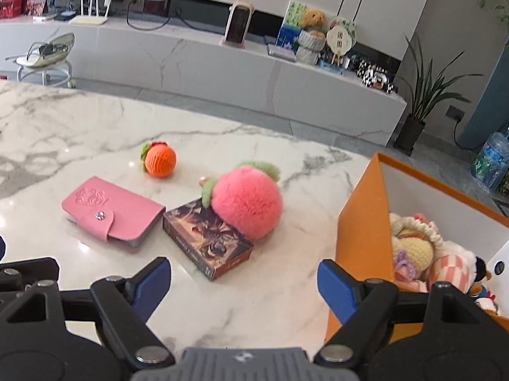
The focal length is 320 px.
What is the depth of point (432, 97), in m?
1.575
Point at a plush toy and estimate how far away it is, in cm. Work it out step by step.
Location: (245, 197)
Edges: (202, 205), (281, 197)
Size in the image = √((281 − 202)² + (205 − 197)²) = 79 px
Actual size ≈ 8.8 cm
Depth = focal length × actual size ÷ size in the image = 320 × 8.8 ÷ 79 = 35.6 cm
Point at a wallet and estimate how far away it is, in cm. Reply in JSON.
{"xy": [107, 210], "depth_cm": 30.9}
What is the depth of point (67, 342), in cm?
5.3
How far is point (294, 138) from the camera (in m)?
0.589
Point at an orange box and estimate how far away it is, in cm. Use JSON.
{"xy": [361, 239], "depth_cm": 31.2}
